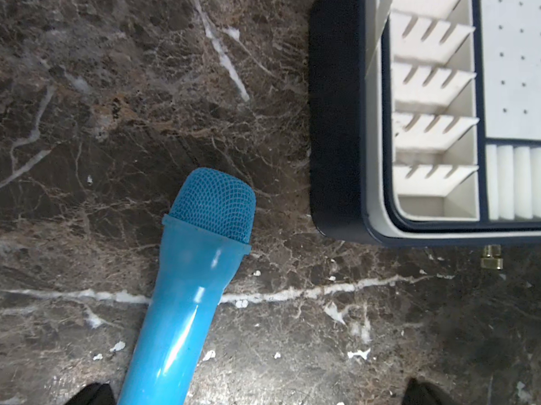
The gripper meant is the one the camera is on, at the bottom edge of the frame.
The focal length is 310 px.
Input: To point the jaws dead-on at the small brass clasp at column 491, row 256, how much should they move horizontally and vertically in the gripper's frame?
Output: right by 189 mm, then down by 47 mm
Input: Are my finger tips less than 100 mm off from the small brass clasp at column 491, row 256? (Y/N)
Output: N
